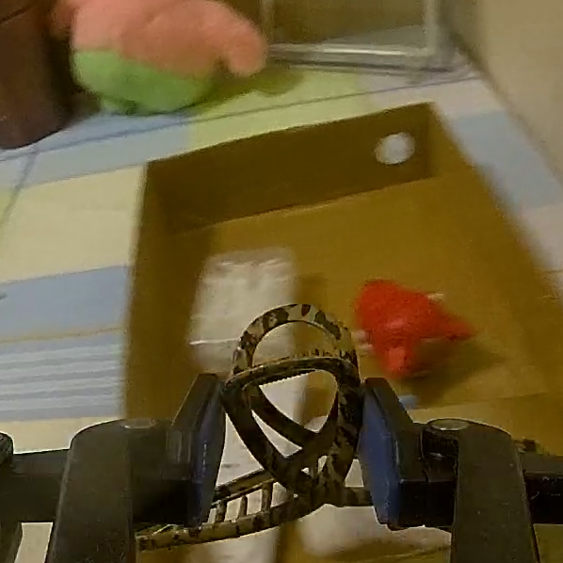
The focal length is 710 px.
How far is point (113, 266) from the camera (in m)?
0.517
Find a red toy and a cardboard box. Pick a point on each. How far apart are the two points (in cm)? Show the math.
Red toy: at (410, 331), depth ≈ 35.7 cm
Cardboard box: at (421, 221), depth ≈ 49.2 cm
Offset in the image plane ≈ 6.5 cm
Depth offset = 49.2 - 35.7 = 13.5 cm
Straight-line distance = sqrt(offset in the image plane^2 + depth offset^2) = sqrt(6.5^2 + 13.5^2) = 15.0 cm
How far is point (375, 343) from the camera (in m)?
0.372
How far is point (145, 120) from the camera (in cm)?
70.6
